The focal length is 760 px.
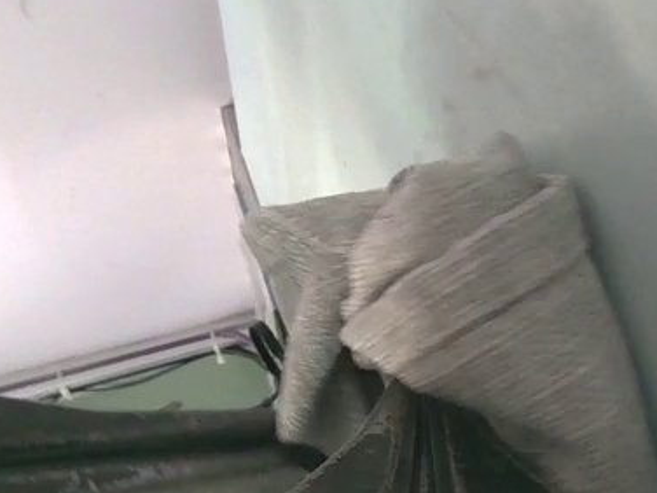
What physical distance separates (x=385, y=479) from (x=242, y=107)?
0.449 metres

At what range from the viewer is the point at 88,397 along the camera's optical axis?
0.799 metres

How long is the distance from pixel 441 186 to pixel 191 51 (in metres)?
0.542

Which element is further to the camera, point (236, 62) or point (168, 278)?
point (168, 278)

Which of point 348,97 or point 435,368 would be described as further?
point 348,97

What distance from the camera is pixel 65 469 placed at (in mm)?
143

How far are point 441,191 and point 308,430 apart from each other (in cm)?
5.1

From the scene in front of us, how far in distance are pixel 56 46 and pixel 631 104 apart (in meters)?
0.567

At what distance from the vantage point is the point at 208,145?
2.265ft

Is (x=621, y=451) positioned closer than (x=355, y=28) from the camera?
Yes

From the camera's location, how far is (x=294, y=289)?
13.6cm

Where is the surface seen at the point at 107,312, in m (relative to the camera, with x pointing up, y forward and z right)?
(-0.068, 0.801, -0.222)

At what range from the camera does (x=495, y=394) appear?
102mm

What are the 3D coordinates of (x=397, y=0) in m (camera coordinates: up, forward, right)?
(0.052, 0.164, 0.015)

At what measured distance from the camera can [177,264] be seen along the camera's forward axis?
782 mm

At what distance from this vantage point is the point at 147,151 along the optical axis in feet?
2.224

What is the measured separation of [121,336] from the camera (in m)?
0.831

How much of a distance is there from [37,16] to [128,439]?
498 mm

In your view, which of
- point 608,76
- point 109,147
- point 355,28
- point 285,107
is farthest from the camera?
point 109,147

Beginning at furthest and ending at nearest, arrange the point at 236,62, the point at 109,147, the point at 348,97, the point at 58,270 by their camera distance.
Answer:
the point at 58,270 > the point at 109,147 > the point at 236,62 > the point at 348,97

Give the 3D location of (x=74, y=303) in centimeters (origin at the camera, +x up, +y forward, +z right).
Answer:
(-5.7, 77.8, -24.6)

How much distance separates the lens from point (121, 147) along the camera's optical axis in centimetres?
66.7
